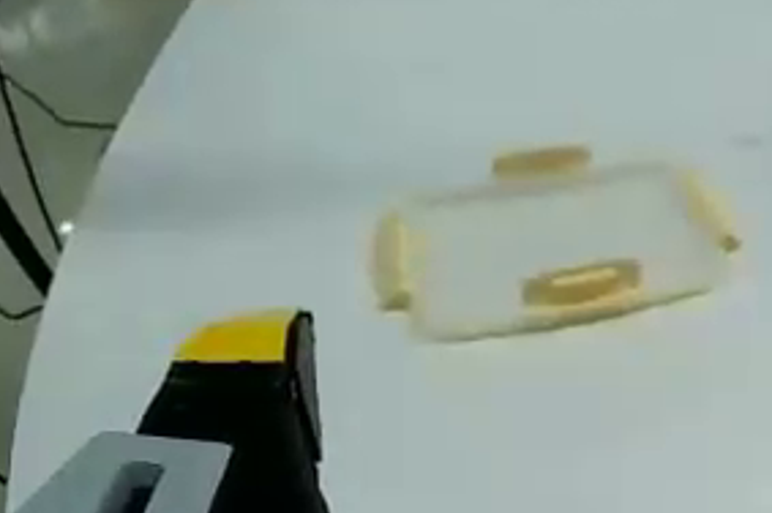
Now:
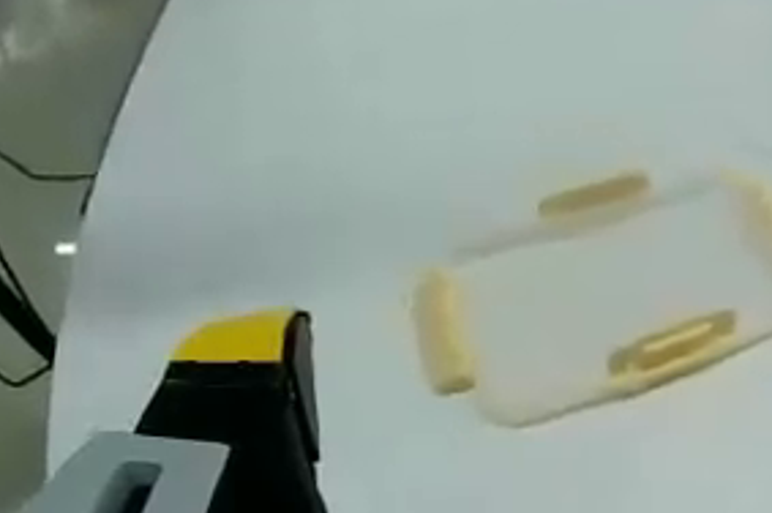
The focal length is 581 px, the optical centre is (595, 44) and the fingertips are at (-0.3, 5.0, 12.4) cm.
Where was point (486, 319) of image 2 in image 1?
[432, 255]
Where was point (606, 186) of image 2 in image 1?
[552, 154]
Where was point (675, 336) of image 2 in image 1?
[581, 276]
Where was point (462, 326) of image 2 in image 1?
[408, 254]
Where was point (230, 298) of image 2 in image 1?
[222, 238]
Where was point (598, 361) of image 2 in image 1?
[516, 293]
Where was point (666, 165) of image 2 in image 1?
[614, 145]
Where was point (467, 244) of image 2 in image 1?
[428, 194]
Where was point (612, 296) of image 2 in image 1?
[544, 247]
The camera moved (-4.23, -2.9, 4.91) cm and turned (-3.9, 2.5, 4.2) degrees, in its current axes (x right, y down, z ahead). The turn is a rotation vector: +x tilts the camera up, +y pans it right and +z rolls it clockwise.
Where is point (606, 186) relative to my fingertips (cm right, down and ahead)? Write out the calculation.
Match in image 1: (552, 154)
Lens distortion: small
With the camera's turn undone = (552, 154) rotated by (3.9, -2.5, -4.2) degrees = (534, 118)
Shift in x = 534 - 606 = -72 px
Pixels from centre = 534 - 595 = -61 px
Depth = (focal length * move right - pixels from centre * move ahead) / shift = (581 * (-4.23) - (-61) * 4.91) / (-72) = (-2457.63 - (-299.51)) / (-72) = -2158.12 / (-72) = 30.0 cm
Right of the camera ~ 0.6 cm
Down from the camera ~ 7.5 cm
From the fingertips = (right, down, depth) - fingertips = (0.6, 7.5, 30.0) - (-0.3, 5.0, 12.4) = (0.9, 2.5, 17.6) cm
Would closing now pinch that exact spot? no
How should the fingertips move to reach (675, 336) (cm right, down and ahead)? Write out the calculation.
Match in image 1: (581, 276)
Lens distortion: too large to triangulate
Estimated depth ~ 21.8 cm
Right of the camera ~ 3.3 cm
Down from the camera ~ 12.2 cm
From the fingertips = (right, down, depth) - fingertips = (3.3, 12.2, 21.8) - (-0.3, 5.0, 12.4) = (3.6, 7.2, 9.4) cm
Would closing now pinch that exact spot? no
